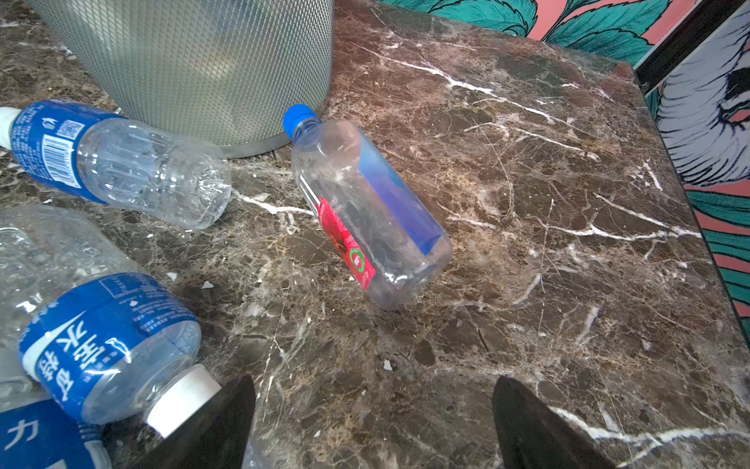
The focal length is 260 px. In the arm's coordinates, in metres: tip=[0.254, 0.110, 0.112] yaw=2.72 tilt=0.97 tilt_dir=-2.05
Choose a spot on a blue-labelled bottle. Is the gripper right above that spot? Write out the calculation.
Blue-labelled bottle: pixel (95, 153)
Spot straight below the gripper: (357, 394)
Gap right in the image: about -0.179 m
Gap up in the image: about 0.131 m
Image right, in the arm's axes = (cos(yaw), sin(yaw)) = (cos(2.72), sin(2.72)) = (-0.912, 0.409)
Image up, in the arm's axes = (-sin(yaw), cos(yaw)) = (-0.409, -0.912)
Move = gap right * image right + gap up * image up = -0.179 * (-0.912, 0.409) + 0.131 * (-0.409, -0.912) = (0.110, -0.193) m
Goal = tip + move = (0.254, 0.110) + (0.110, -0.193) = (0.364, -0.083) m
Length of the move = sqrt(0.110^2 + (-0.193)^2) = 0.222 m
Lined up (within 0.02 m)? 0.222 >= 0.02, so no
